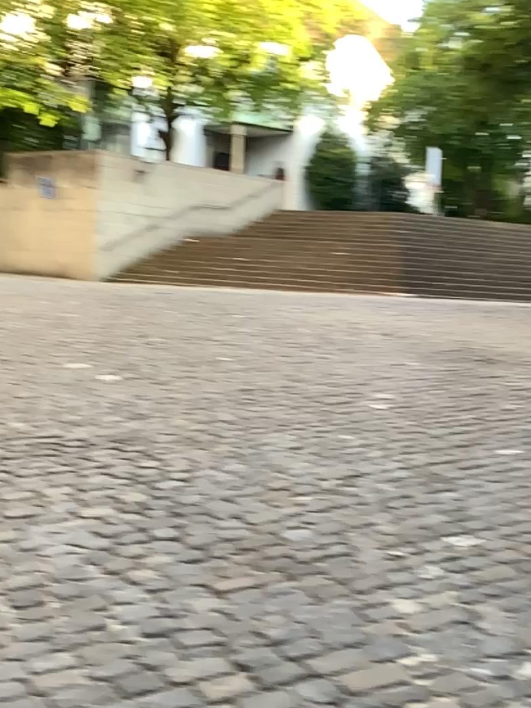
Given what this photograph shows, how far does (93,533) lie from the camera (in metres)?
4.35

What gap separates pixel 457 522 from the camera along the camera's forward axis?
15.2 feet

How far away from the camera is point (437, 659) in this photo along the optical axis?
3299 millimetres

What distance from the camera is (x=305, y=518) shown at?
464cm

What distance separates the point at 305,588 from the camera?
3834 millimetres

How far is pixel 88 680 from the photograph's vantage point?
307cm

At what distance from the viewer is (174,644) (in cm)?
334
